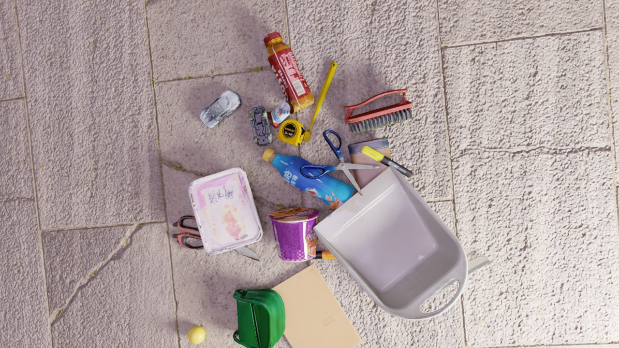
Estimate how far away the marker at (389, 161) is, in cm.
95.4
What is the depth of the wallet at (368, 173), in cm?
98.3
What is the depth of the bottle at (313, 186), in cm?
98.5
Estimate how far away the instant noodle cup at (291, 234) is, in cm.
97.6
